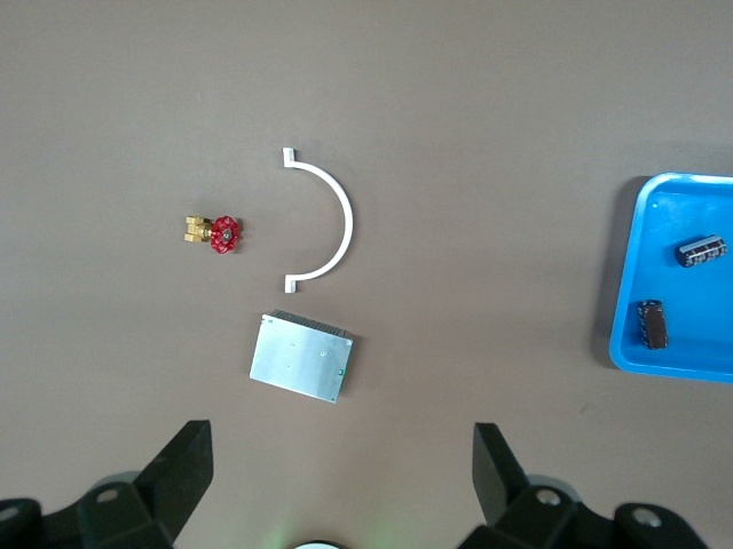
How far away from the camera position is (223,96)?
60.4 centimetres

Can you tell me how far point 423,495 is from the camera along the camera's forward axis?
0.682 m

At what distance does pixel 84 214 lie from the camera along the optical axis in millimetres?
652

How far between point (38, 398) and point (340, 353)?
1.690 ft

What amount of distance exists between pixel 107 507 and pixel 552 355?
0.618 m

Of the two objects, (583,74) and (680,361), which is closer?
(583,74)

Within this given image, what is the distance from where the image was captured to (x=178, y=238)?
0.646 m

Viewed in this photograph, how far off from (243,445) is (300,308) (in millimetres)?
245

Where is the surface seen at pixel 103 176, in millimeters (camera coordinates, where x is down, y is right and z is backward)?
(-149, -387, -639)

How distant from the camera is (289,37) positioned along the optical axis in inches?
22.95

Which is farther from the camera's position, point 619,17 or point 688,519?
point 688,519

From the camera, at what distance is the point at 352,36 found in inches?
22.65

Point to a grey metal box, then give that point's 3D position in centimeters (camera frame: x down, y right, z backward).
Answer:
(300, 356), at (10.7, -9.7, -61.9)

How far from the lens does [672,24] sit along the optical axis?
54.0 cm

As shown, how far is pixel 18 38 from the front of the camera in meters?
0.615

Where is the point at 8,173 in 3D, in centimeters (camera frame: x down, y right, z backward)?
(-15.7, -53.4, -65.1)

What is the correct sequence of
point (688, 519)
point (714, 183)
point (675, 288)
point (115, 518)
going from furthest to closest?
point (688, 519)
point (675, 288)
point (714, 183)
point (115, 518)

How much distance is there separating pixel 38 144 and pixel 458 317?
25.86 inches
